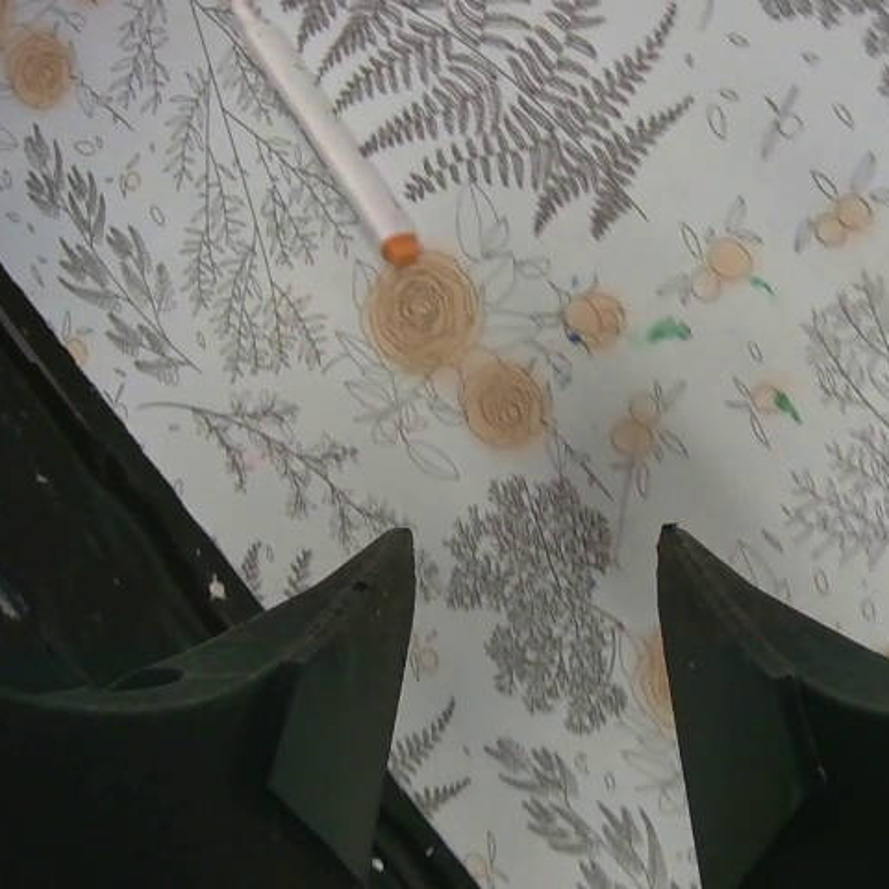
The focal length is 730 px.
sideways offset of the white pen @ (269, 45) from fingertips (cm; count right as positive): -9.2
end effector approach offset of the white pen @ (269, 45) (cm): 18.0
